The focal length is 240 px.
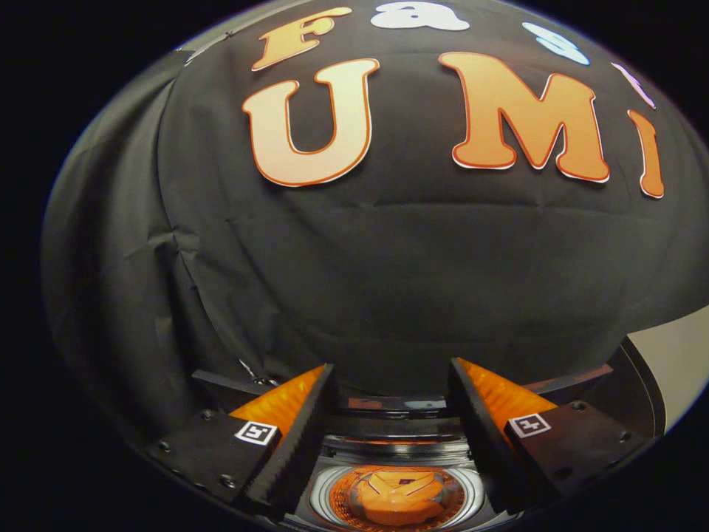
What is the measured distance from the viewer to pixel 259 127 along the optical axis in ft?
1.386

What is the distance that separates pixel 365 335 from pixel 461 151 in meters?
0.530

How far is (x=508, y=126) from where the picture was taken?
29.2cm

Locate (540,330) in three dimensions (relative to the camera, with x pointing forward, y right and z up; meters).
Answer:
(0.447, 0.466, -0.192)

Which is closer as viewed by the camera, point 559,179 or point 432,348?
point 559,179

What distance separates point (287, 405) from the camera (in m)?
0.095

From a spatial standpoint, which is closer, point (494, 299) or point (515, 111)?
point (515, 111)

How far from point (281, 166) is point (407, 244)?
12.98 inches

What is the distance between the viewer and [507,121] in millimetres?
288

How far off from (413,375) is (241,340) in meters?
0.520

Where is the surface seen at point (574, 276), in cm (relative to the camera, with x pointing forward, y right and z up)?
(36.9, 50.1, -2.6)

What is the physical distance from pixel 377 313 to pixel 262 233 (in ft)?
1.165

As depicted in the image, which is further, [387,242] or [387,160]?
[387,242]

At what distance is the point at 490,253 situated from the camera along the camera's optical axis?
16.39 inches

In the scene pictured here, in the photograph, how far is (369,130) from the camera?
376mm

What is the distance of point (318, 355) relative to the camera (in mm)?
688

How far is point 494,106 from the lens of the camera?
0.281 metres
